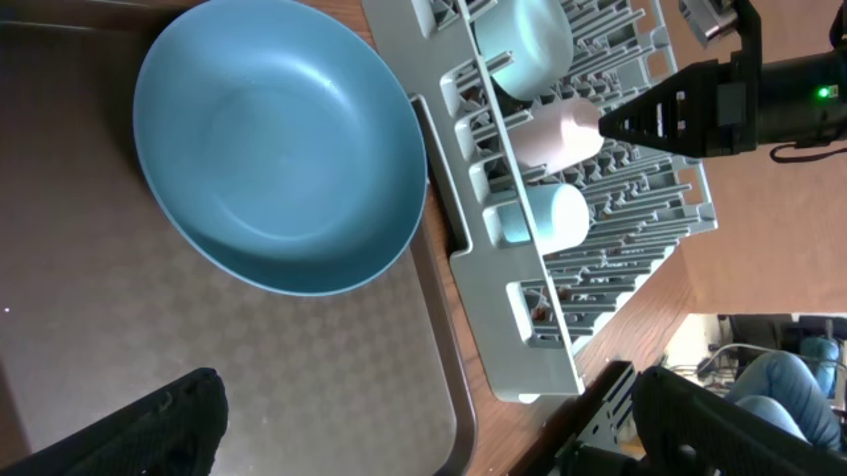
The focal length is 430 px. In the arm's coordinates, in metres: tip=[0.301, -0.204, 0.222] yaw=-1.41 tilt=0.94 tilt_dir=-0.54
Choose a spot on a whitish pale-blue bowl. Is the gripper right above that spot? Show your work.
Whitish pale-blue bowl: at (281, 140)
Spot straight below the gripper: (178, 349)
Error right in the image ≈ 0.050 m
Error up in the image ≈ 0.152 m
Image right, in the arm's axes = (cos(yaw), sin(yaw)) = (cos(-1.41), sin(-1.41)) = (0.160, -0.987)
Image up, in the arm's axes = (-sin(yaw), cos(yaw)) = (0.987, 0.160)
Move = error right × image right + error up × image up = 0.050 × (0.160, -0.987) + 0.152 × (0.987, 0.160) = (0.158, -0.025) m
Target = tip + move = (0.301, -0.204) + (0.158, -0.025) = (0.459, -0.229) m
Distance to move = √(0.158² + (-0.025)²) = 0.160 m
Lined up (within 0.02 m)? 0.160 ≥ 0.02, so no
